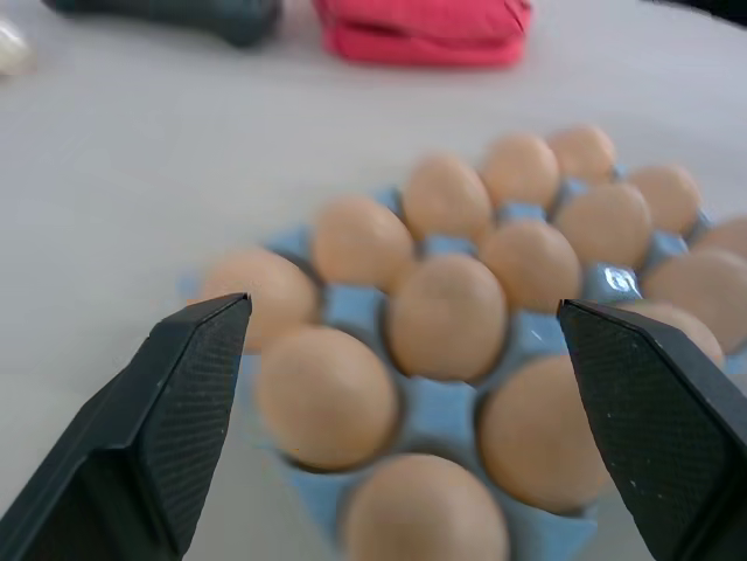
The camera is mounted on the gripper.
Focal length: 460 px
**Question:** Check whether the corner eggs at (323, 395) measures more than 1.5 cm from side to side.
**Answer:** Yes.

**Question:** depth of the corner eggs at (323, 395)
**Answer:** Maybe 11.5 cm.

